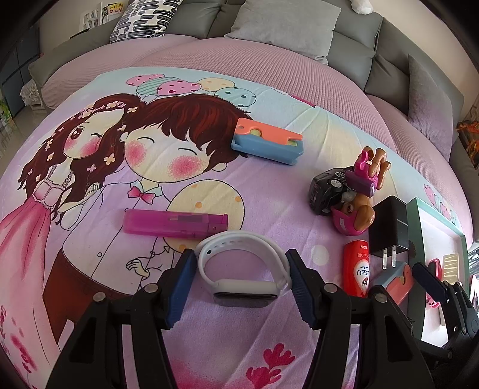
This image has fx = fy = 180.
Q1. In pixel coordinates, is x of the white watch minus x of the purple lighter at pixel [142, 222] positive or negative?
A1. positive

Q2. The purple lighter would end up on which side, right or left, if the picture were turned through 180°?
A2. right

